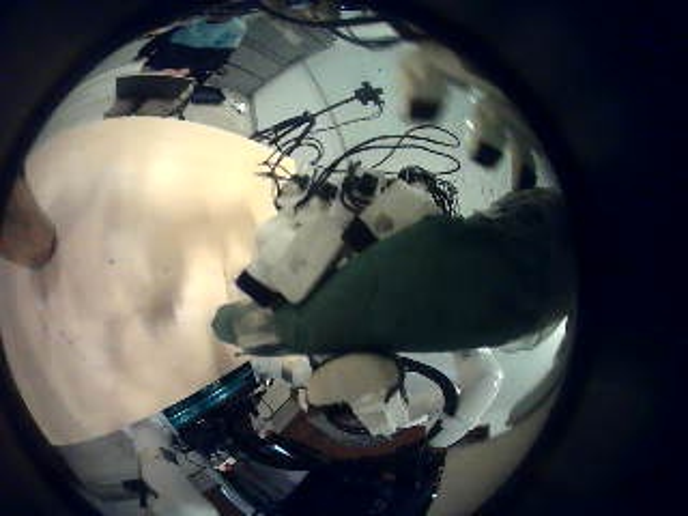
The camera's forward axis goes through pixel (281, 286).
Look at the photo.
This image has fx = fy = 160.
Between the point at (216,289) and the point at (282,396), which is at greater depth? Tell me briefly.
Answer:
The point at (282,396) is further.
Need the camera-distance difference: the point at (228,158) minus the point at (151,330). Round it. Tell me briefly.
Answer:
Depth difference is 0.15 m.
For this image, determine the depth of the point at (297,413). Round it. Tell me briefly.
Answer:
1.46 m or so.
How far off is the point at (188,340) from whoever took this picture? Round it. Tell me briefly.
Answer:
It's roughly 0.34 m from the lens.
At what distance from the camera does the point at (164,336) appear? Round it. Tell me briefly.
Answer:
Close to 0.30 m.
